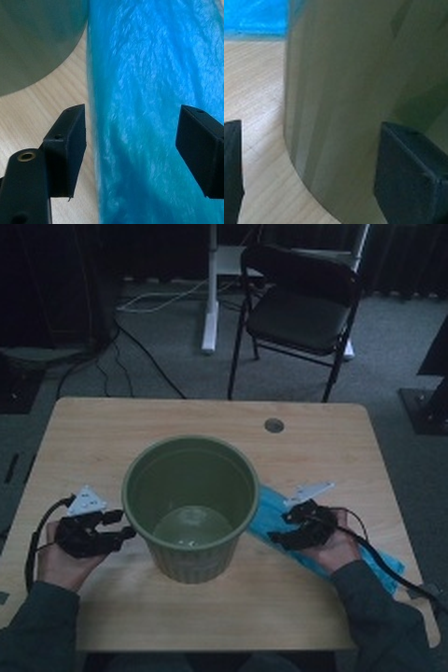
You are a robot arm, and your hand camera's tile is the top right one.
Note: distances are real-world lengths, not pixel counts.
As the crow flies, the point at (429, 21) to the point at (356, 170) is 7 cm.
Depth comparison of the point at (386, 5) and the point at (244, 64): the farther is the point at (244, 64).
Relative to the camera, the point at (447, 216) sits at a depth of 8 cm.
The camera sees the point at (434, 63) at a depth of 10 cm.
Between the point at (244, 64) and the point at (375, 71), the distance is 14 cm.
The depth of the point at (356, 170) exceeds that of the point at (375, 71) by 4 cm.
